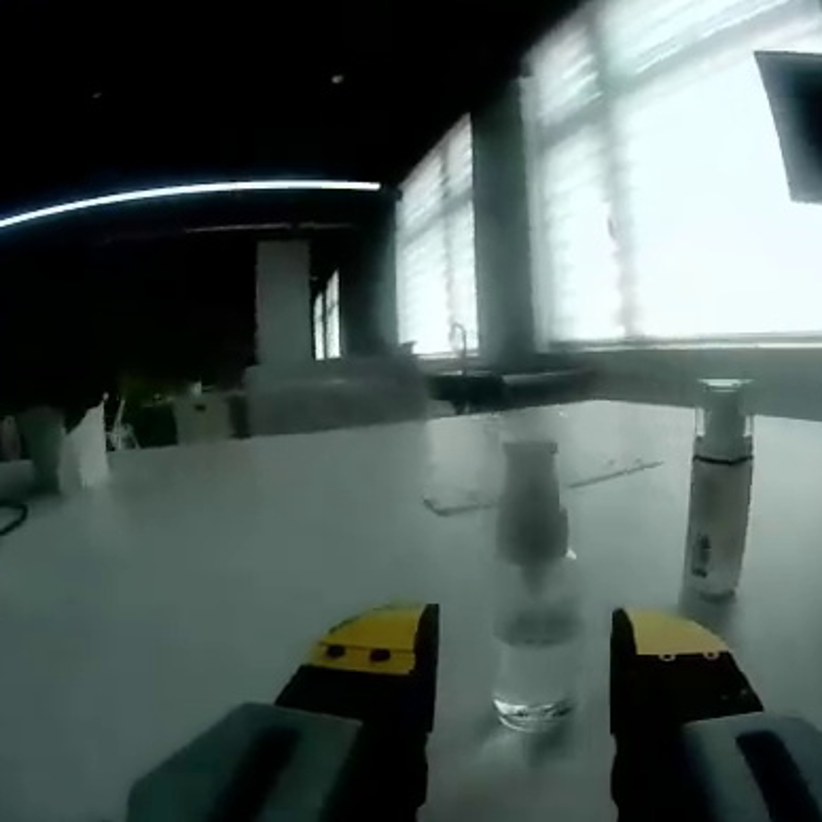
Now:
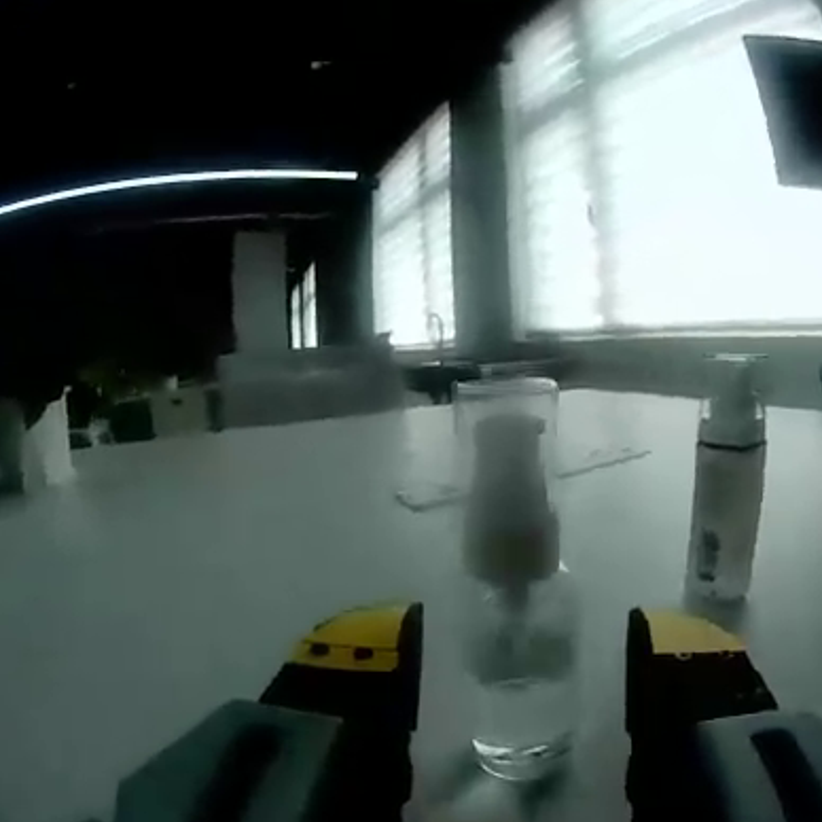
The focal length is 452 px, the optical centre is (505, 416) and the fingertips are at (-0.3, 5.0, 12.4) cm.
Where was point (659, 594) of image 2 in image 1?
[657, 590]
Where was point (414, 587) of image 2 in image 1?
[440, 583]
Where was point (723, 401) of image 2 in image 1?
[715, 421]
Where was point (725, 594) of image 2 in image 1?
[716, 588]
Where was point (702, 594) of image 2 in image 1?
[697, 588]
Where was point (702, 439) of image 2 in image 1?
[697, 454]
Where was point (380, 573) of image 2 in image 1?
[409, 570]
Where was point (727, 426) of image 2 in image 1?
[718, 443]
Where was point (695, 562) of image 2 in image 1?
[691, 560]
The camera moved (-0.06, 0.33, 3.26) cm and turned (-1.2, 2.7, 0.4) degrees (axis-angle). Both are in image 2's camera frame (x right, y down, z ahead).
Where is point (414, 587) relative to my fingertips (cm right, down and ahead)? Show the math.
Match in image 1: (440, 583)
Lens distortion: too large to triangulate
Depth ≈ 23.5 cm
Right of the camera ≈ -5.1 cm
Down from the camera ≈ 9.6 cm
From the fingertips = (right, down, depth) - fingertips = (-5.1, 9.6, 23.5) - (-0.3, 5.0, 12.4) = (-4.8, 4.6, 11.1) cm
Is that point where the fingertips would close? no
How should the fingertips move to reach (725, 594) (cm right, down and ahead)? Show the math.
Match in image 1: (716, 588)
Lens distortion: noticeable, but triangulation still works here
Corrected for the turn = (716, 588) rotated by (1.2, -2.7, -0.4) degrees = (690, 573)
Disparity in x = 690 - 725 = -35 px
Pixels from centre = 690 - 505 = 185 px
Depth = (focal length × move right - pixels from centre × move ahead) / disparity = (452 × (-0.06) - 185 × 3.26) / (-35) = (-27.12 - 603.1) / (-35) = -630.22 / (-35) = 18.0 cm
Right of the camera ≈ 10.2 cm
Down from the camera ≈ 8.3 cm
From the fingertips = (right, down, depth) - fingertips = (10.2, 8.3, 18.0) - (-0.3, 5.0, 12.4) = (10.5, 3.3, 5.6) cm
Is that point where the fingertips would close? no
